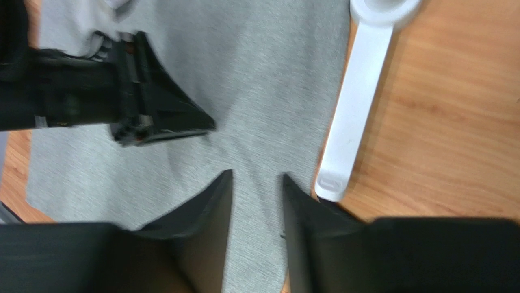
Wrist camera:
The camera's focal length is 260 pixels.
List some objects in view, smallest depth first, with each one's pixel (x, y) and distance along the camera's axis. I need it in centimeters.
white plastic handle tool: [377, 20], 22.1 cm
gray cloth: [268, 73], 28.9 cm

